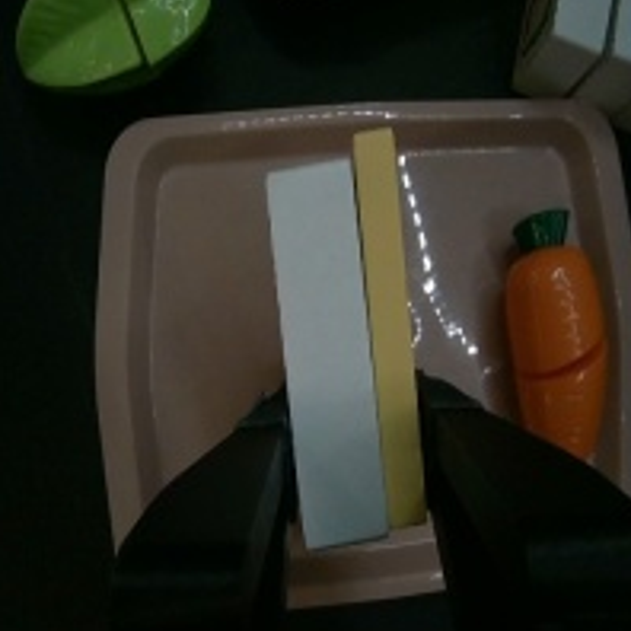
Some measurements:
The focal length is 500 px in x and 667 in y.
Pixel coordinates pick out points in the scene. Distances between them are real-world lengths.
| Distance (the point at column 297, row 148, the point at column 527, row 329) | 10.6 centimeters. |
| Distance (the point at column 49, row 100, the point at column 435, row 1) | 16.6 centimeters. |
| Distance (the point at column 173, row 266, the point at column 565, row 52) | 16.4 centimeters. |
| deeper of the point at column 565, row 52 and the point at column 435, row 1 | The point at column 435, row 1. |
